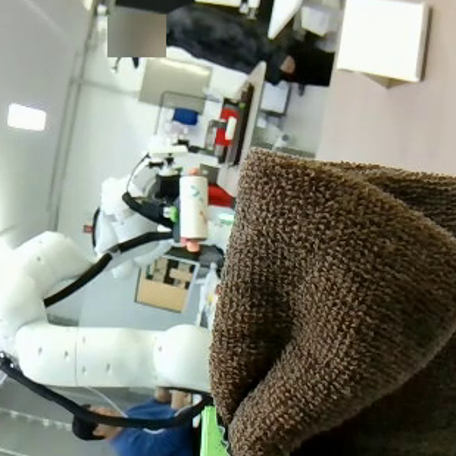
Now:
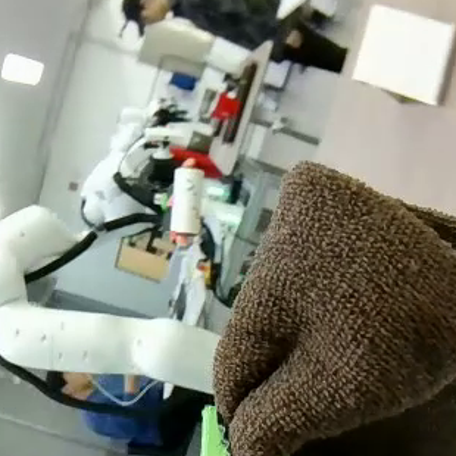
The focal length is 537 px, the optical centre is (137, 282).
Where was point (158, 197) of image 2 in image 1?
[166, 211]
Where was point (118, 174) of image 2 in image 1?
[127, 194]
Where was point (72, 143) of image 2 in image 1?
[82, 185]
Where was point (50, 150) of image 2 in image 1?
[61, 194]
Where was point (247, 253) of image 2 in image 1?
hidden
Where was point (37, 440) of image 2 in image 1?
out of view
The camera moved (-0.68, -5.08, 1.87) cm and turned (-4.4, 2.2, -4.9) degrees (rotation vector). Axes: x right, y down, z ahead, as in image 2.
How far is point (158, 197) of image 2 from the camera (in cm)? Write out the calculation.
In image 1: (166, 211)
Lens distortion: small
With the camera's turn undone = (166, 211) rotated by (4.4, -2.2, 4.9) degrees = (153, 171)
Disparity in y = 171 - 197 = -26 px
Pixels from centre = 171 - 282 = -111 px
Depth = (focal length · move down - pixels from centre · move ahead) / disparity = (537 · (-5.08) - (-111) · 1.87) / (-26) = (-2727.96 - (-207.57)) / (-26) = -2520.39 / (-26) = 96.9 cm
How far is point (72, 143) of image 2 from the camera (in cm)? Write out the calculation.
In image 1: (82, 185)
Lens distortion: small
With the camera's turn undone = (82, 185) rotated by (4.4, -2.2, 4.9) degrees = (70, 136)
Disparity in y = 136 - 143 = -7 px, too small to triangulate
Depth by eye ≈ 587.1 cm
